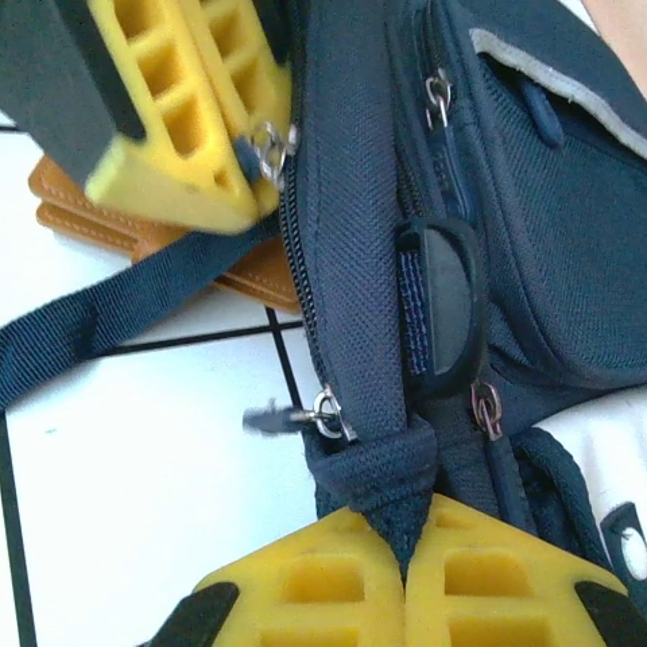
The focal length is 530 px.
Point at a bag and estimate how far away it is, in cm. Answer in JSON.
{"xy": [543, 347], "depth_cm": 14.7}
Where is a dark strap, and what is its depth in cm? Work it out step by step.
Pixel: (70, 330)
Opposite edges: (92, 287), (125, 342)
Span in pixels = √((125 - 92)² + (342 - 287)²) = 64 px
True span ≈ 2.3 cm
Depth = focal length × true span / span in pixels = 530 × 2.3 / 64 = 19.0 cm
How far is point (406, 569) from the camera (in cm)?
6.6
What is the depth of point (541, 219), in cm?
16.7
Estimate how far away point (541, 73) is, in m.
0.181
